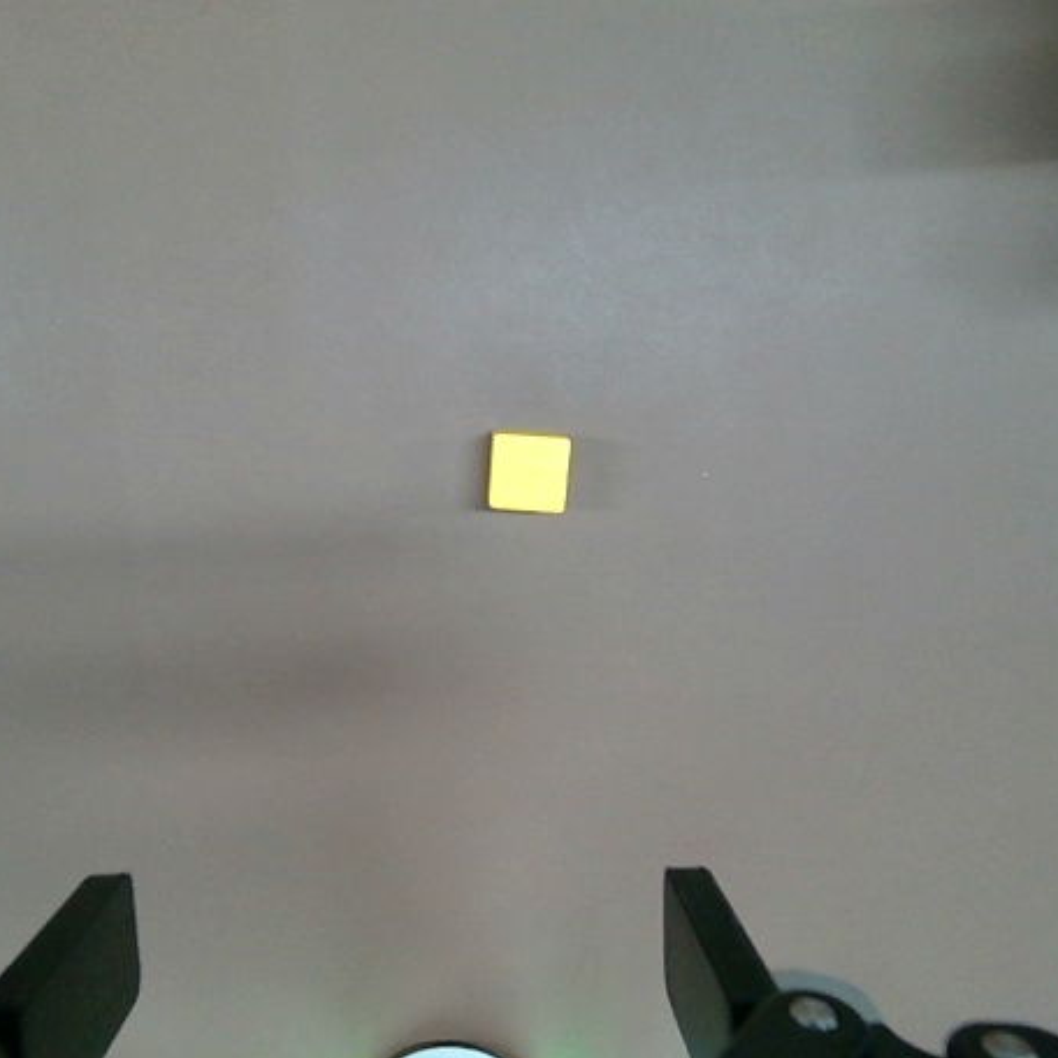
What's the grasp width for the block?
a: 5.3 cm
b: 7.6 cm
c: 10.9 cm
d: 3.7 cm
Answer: a
